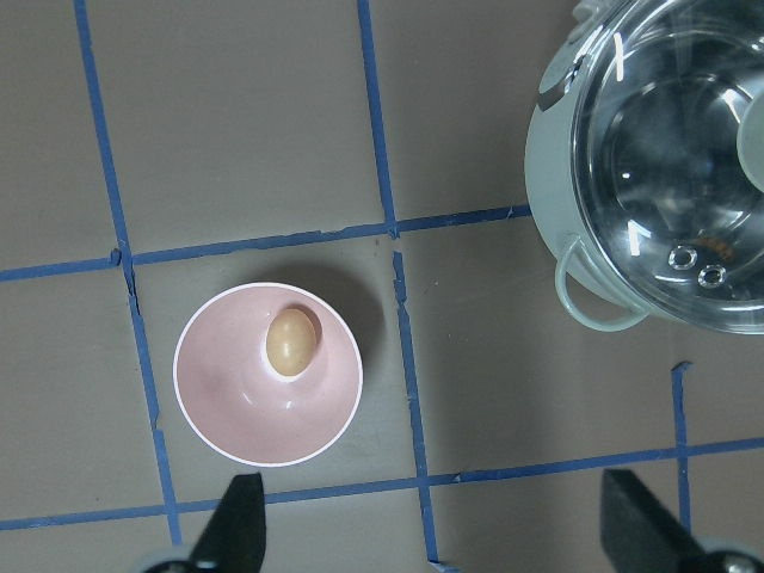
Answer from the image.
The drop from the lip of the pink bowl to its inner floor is 5.8 cm.
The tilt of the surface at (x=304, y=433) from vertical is 25°.
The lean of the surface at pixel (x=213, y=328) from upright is 23°.
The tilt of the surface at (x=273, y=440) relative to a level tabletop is 66°.
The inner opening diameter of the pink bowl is 14.2 cm.
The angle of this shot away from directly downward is 8°.
